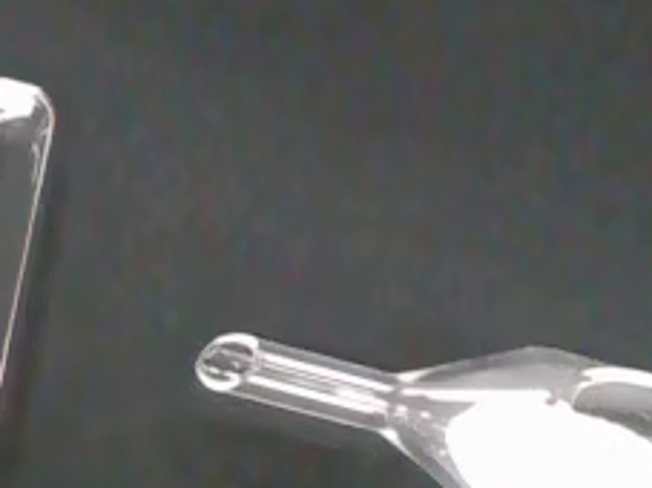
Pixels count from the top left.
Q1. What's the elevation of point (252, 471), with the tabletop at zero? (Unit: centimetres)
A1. 0.0

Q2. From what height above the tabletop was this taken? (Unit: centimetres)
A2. 30.0

